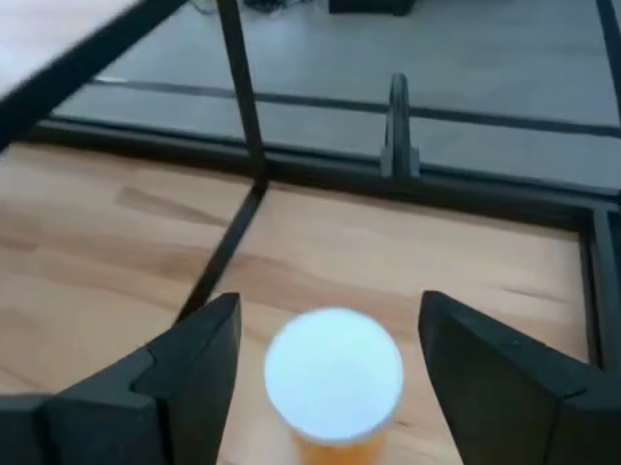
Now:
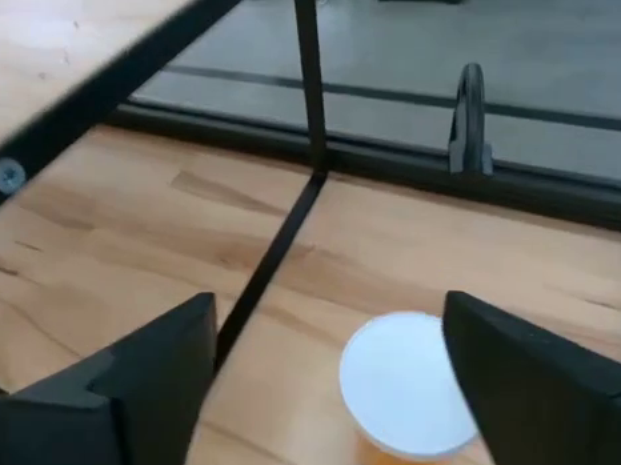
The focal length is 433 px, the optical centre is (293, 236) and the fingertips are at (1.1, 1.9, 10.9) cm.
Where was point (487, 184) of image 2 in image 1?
[416, 186]
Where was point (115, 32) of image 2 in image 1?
[31, 56]
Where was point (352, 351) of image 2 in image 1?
[277, 349]
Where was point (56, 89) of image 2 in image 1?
out of view
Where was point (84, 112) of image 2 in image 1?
out of view
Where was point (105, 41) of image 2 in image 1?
[20, 64]
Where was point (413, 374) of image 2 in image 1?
[335, 366]
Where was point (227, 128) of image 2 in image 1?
[168, 142]
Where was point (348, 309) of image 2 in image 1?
[288, 313]
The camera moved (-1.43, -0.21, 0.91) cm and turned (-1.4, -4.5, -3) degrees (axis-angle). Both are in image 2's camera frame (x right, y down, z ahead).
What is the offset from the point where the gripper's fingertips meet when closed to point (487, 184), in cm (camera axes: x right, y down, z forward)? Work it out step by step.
In image 1: (416, 186)
Lens distortion: small
With the camera's turn undone = (416, 186) rotated by (1.4, 4.5, 3) degrees = (457, 181)
Shift in x = 457 − 487 = -30 px
Pixels from centre = 457 − 293 = 164 px
Depth = (focal length × move right − pixels from centre × move ahead) / shift = (433 × (-1.43) − 164 × 0.91) / (-30) = (-619.19 − 149.24) / (-30) = -768.43 / (-30) = 25.6 cm
Right of the camera = (x − centre x) × depth / focal length = (487 − 293) × 25.6 / 433 = 11.5 cm
Down from the camera = (y − centre y) × depth / focal length = (184 − 236) × 25.6 / 433 = -3.1 cm
From the fingertips = (right, down, depth) − fingertips = (11.5, -3.1, 25.6) − (1.1, 1.9, 10.9) = (10.4, -5.0, 14.7) cm
If I closed now, would that point be between the fingertips? no
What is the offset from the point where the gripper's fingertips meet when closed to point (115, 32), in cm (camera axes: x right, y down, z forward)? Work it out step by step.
In image 1: (31, 56)
Lens distortion: small
With the camera's turn undone = (31, 56) rotated by (1.4, 4.5, 3) degrees = (83, 39)
Shift in x = 83 − 115 = -32 px
Pixels from centre = 83 − 293 = -210 px
Depth = (focal length × move right − pixels from centre × move ahead) / shift = (433 × (-1.43) − (-210) × 0.91) / (-32) = (-619.19 − (-191.1)) / (-32) = -428.09 / (-32) = 13.4 cm
Right of the camera = (x − centre x) × depth / focal length = (115 − 293) × 13.4 / 433 = -5.5 cm
Down from the camera = (y − centre y) × depth / focal length = (32 − 236) × 13.4 / 433 = -6.3 cm
From the fingertips = (right, down, depth) − fingertips = (-5.5, -6.3, 13.4) − (1.1, 1.9, 10.9) = (-6.6, -8.2, 2.5) cm
If I closed now, would that point be between the fingertips? no
